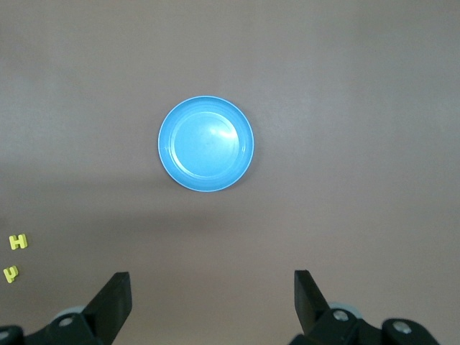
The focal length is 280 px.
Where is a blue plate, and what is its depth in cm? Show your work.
Position in the image: (205, 138)
Opposite edges: (205, 95), (205, 191)
Apparent span = 191 - 95 = 96 px
Actual span ≈ 19.7 cm
Depth = focal length · actual span / apparent span = 280 · 19.7 / 96 = 57.5 cm
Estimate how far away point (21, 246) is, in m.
0.61
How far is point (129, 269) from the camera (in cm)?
62.4
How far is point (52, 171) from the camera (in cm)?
60.2
